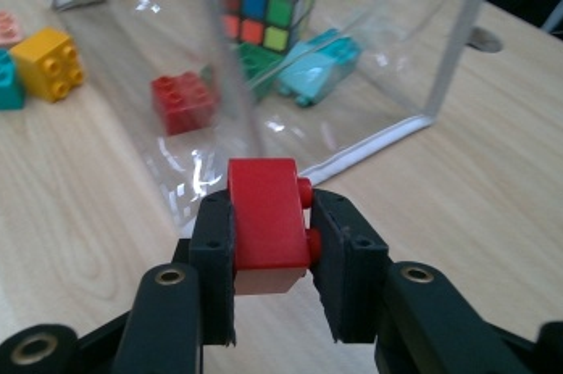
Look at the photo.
Of the red plastic toy brick @ (183, 97) and the yellow brick @ (45, 54), how many sit further left in the photo than the yellow brick @ (45, 54): none or one? -> none
If the yellow brick @ (45, 54) were moved slightly rightward in the frame, would it get farther from the red plastic toy brick @ (183, 97) in the image? -> no
